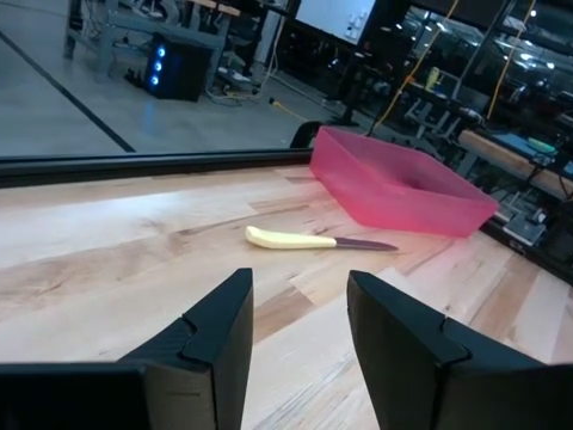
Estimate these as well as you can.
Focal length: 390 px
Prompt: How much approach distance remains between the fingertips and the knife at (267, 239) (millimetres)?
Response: approximately 251 mm

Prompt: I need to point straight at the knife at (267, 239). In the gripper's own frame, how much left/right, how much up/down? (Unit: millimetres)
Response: left by 9 mm and down by 92 mm

